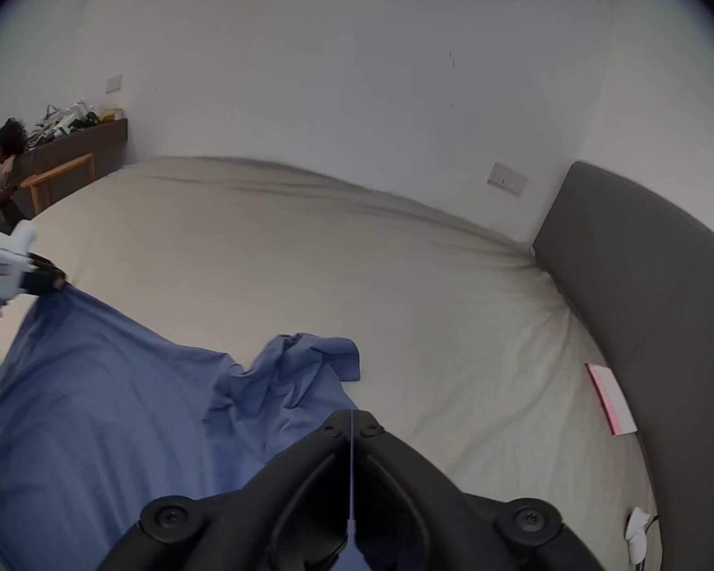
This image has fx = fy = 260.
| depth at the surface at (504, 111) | 0.784 m |
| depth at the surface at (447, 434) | 0.284 m |
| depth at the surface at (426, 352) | 0.394 m |
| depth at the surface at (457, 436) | 0.283 m |
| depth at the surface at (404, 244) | 0.692 m |
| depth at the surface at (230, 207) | 0.646 m |
